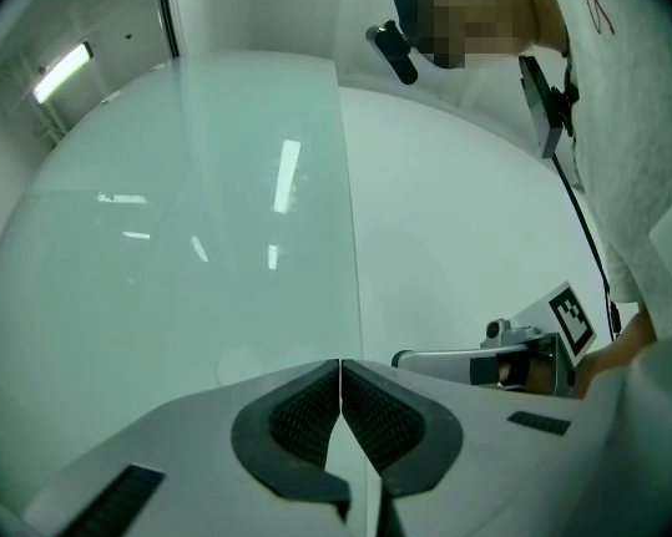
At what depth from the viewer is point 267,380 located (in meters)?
0.08

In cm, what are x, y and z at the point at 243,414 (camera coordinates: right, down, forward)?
(-3.3, 5.1, 5.3)

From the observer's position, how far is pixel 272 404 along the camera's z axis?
0.06 meters

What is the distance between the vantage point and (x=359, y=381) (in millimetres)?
88

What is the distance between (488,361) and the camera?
100mm

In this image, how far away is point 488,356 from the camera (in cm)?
10.1

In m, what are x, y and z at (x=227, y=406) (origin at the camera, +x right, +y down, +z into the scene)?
(-0.041, 0.052, 0.055)

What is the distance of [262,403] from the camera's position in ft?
0.20

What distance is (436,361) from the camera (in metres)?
0.12

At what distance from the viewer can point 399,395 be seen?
0.07 meters

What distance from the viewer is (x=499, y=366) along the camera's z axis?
0.318 ft
